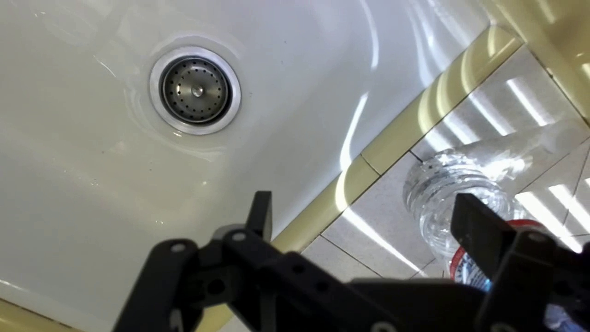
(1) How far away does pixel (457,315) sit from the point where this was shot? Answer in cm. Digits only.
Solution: 8.4
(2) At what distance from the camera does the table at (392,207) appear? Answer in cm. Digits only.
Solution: 29.9
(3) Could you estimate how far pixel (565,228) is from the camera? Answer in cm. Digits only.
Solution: 31.9
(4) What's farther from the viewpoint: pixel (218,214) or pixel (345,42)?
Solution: pixel (218,214)
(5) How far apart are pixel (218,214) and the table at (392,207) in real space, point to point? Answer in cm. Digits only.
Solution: 26.1
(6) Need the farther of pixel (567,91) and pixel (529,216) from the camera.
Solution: pixel (529,216)
